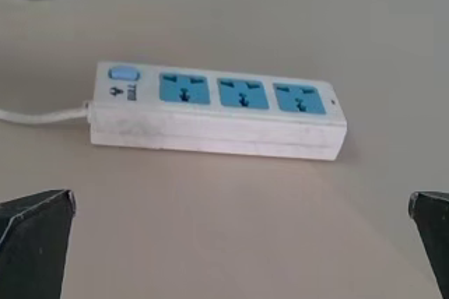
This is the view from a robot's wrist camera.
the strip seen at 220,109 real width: 5.9 cm
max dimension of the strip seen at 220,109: 17.0 cm
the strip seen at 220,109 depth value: 36.7 cm
